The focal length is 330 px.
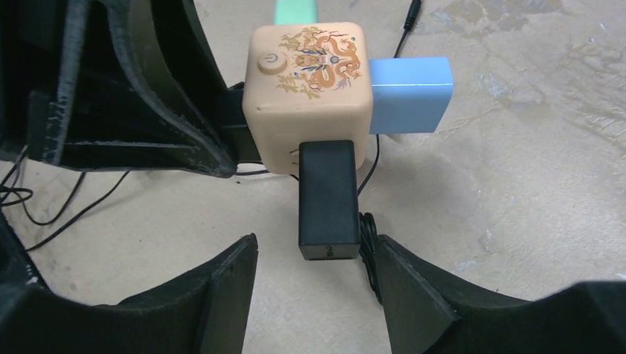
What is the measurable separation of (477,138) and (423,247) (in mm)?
85

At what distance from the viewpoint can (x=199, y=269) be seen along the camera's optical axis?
3.92 inches

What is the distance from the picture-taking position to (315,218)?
0.132 m

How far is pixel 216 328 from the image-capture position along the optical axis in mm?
87

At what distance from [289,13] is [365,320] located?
0.195 m

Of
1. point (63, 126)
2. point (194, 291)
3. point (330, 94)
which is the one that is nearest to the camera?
point (194, 291)

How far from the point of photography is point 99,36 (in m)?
0.091

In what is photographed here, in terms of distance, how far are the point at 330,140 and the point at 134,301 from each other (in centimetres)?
10.0

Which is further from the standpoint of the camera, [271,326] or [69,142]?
[271,326]

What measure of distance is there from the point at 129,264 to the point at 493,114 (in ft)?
1.021

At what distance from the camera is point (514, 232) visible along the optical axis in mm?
200

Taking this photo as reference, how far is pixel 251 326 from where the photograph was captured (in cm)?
23.1

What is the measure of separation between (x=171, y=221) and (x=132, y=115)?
16.9 centimetres

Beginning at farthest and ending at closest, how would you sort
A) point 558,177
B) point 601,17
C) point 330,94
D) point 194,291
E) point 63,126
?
point 601,17 > point 558,177 > point 330,94 > point 63,126 > point 194,291

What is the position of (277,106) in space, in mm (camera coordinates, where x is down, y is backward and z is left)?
(-29, -135, 15)

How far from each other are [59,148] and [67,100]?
3.1 centimetres

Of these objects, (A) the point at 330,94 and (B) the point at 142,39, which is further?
(A) the point at 330,94

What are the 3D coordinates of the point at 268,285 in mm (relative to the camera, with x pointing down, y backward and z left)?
(79, -236, 32)

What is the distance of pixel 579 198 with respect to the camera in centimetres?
19.5

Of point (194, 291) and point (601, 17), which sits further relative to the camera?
point (601, 17)

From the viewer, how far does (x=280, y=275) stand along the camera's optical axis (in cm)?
23.6

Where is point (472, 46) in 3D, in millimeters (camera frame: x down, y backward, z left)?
(-100, -244, -122)

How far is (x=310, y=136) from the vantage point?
0.147m
